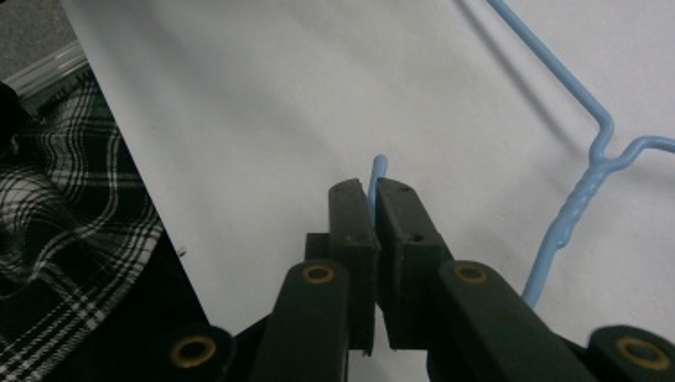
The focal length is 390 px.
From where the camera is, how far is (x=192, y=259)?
0.480 feet

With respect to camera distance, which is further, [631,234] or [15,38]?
[15,38]

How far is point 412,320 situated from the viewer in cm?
7.6

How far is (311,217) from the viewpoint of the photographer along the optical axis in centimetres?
14.8

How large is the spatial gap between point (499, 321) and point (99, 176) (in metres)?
0.267

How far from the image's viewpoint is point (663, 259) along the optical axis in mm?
132

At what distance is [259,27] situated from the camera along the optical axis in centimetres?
18.5

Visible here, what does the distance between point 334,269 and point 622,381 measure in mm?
44

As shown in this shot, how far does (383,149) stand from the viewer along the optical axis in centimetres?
15.6

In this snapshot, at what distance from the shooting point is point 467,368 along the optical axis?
0.059 m

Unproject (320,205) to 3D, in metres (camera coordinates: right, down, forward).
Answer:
(-0.007, 0.006, 0.150)

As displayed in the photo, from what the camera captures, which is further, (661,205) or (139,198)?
(139,198)

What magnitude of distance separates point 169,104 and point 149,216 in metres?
0.091

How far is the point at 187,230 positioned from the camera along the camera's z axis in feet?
0.495

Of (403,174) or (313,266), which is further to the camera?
(403,174)

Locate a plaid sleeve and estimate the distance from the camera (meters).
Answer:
(31,250), 0.180 meters

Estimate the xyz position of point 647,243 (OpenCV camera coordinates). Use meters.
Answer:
(0.106, 0.018, 0.134)
